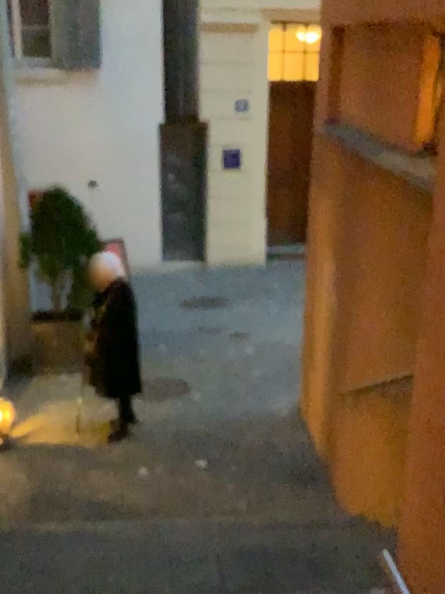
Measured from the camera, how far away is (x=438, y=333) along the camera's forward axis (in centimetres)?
206

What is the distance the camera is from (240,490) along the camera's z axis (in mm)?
4536

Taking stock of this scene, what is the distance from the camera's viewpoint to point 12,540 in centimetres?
400

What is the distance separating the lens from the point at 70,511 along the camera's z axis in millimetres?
4316

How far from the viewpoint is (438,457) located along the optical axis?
2.07m

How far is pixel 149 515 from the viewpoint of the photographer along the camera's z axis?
4.26 metres
